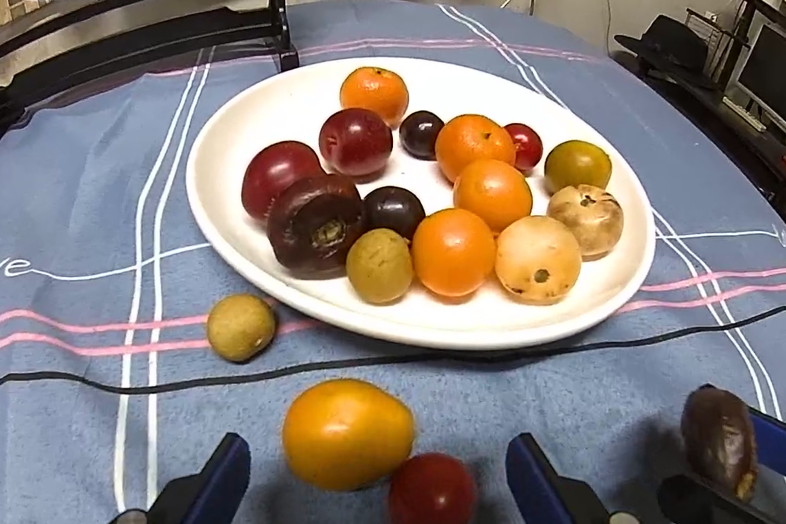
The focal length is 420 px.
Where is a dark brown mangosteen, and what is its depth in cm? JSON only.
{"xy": [719, 442], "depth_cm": 8.9}
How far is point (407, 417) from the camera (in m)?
0.129
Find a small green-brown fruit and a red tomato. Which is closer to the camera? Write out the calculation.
Small green-brown fruit: at (241, 327), depth ≈ 15.3 cm
Red tomato: at (432, 499), depth ≈ 11.8 cm
Comparison: 11.8 < 15.3
Closer to the camera: red tomato
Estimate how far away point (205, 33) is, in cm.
31.1
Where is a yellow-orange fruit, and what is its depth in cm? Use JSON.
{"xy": [347, 434], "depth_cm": 12.0}
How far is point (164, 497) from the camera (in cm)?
8.2
